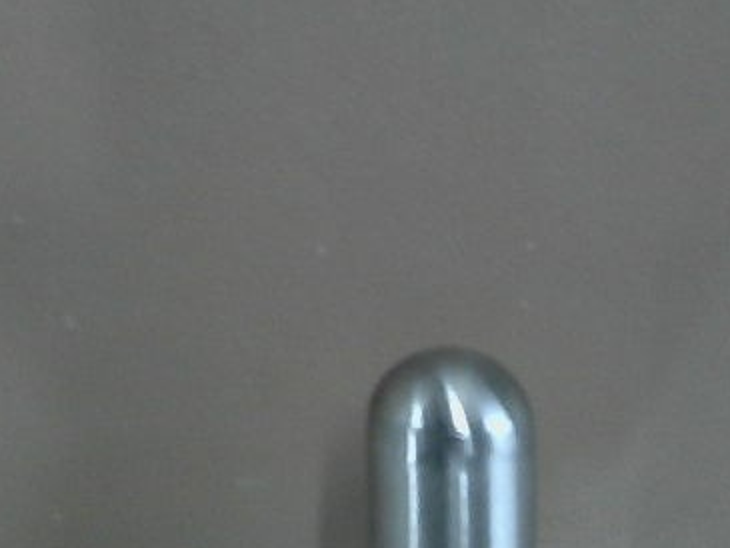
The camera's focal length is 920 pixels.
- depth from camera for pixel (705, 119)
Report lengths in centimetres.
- Estimated at 16.7 cm.
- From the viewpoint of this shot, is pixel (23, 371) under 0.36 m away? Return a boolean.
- True
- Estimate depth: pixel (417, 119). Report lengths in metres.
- 0.169 m.
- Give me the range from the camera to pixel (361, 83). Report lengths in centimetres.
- Maybe 16.8 cm.
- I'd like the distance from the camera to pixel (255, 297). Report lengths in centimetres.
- It's about 17.5 cm away.
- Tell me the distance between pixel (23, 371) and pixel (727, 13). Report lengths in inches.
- I'd say 5.8 in.
